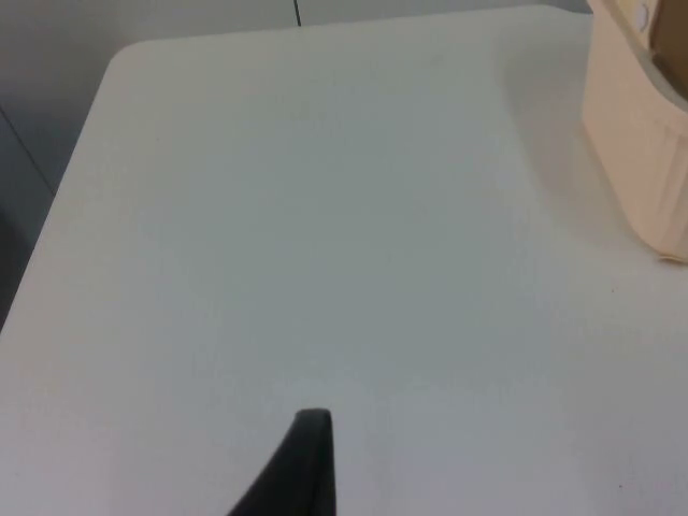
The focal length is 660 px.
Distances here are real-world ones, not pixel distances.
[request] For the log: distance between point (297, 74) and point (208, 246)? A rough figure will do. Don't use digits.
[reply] Twenty-five centimetres
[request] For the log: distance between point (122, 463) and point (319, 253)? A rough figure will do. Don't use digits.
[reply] Twenty-one centimetres
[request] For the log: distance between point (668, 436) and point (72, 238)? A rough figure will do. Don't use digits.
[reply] Forty-seven centimetres
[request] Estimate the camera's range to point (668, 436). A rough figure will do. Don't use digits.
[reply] Forty centimetres
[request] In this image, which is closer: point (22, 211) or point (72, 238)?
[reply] Point (72, 238)
